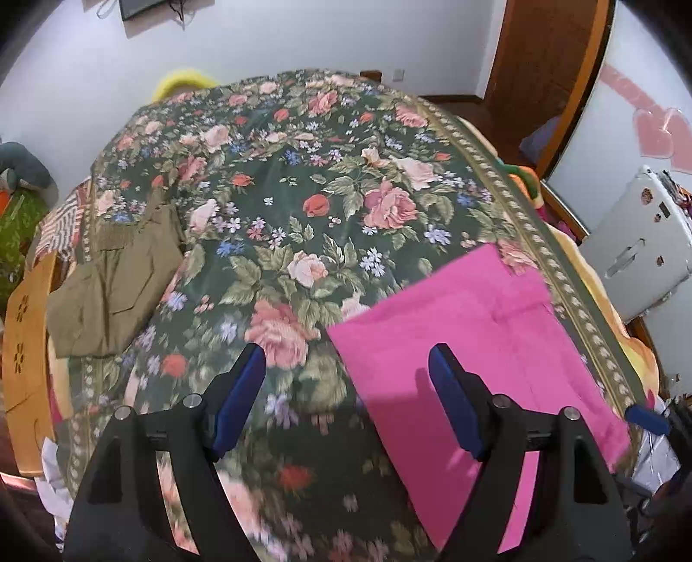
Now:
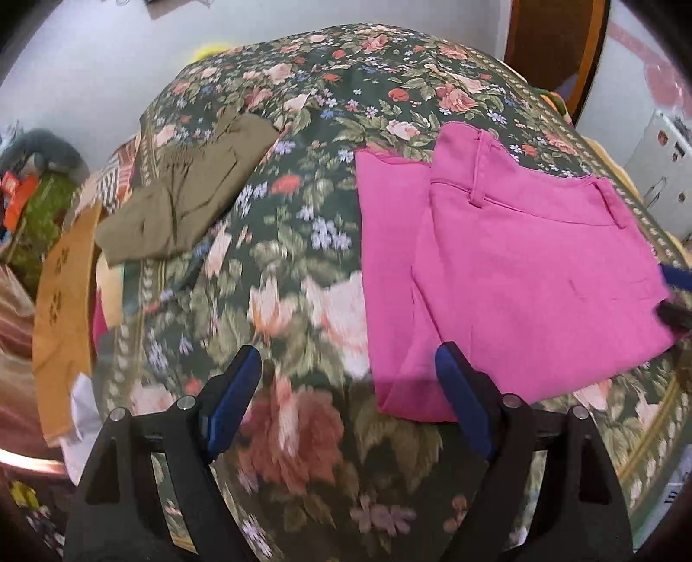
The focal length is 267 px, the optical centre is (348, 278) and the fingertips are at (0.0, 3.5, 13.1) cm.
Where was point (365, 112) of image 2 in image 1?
[269, 240]
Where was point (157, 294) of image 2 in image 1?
[97, 394]
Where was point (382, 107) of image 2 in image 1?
[291, 229]
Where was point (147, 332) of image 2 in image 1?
[93, 430]
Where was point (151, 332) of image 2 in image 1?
[96, 430]
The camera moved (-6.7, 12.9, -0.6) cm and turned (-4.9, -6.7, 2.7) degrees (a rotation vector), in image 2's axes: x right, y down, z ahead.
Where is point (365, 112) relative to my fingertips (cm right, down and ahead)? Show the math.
Match in image 1: (269, 240)
Lens distortion: too large to triangulate
Depth by eye ≈ 25.3 cm
Right of the camera ≈ 1.9 cm
Down from the camera ≈ -18.4 cm
From the fingertips = (right, down, depth) − fingertips = (1.9, -18.4, 25.3) − (0.0, 3.5, 13.1) = (1.9, -21.9, 12.2) cm
Between the fingers? no
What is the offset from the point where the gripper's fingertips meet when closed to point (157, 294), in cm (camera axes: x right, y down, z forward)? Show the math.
Match in image 1: (97, 394)
Lens distortion: too large to triangulate
Depth by eye ≈ 25.6 cm
Right of the camera ≈ -22.6 cm
Down from the camera ≈ 1.9 cm
From the fingertips = (right, down, depth) − fingertips = (-22.6, 1.9, 25.6) − (0.0, 3.5, 13.1) = (-22.6, -1.6, 12.5) cm
Between the fingers? no
